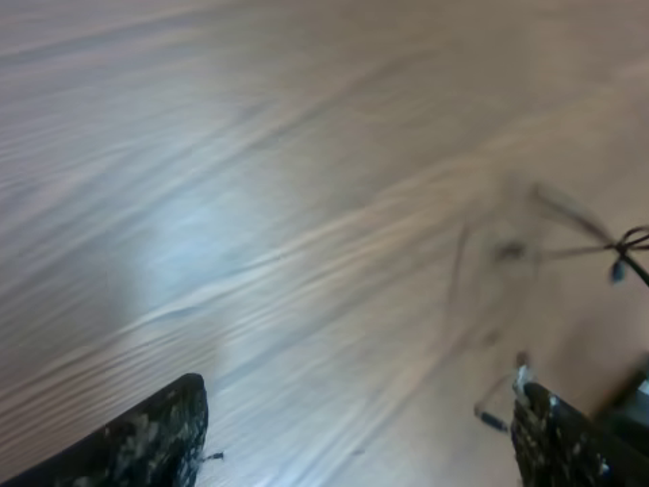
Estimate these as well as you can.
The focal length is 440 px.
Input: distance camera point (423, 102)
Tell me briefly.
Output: Relative to the camera, point (423, 102) sits at a depth of 46.5 centimetres.
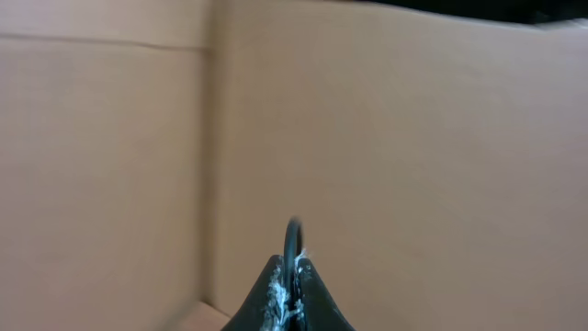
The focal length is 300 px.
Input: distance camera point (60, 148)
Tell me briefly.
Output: Relative to the camera, point (60, 148) sits at a depth of 38.8 centimetres.
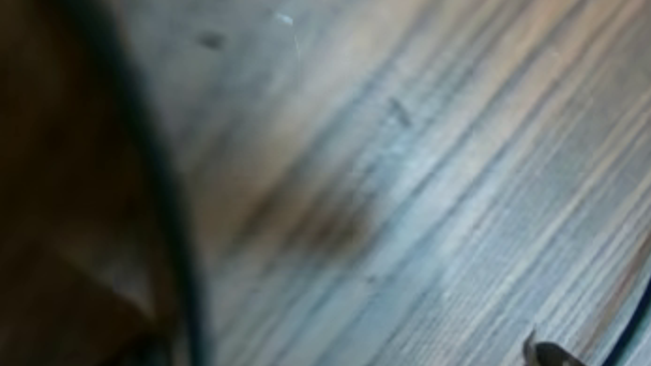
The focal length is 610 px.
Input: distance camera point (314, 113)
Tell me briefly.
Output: Relative to the camera, point (314, 113) sits at a depth of 9.5 centimetres.
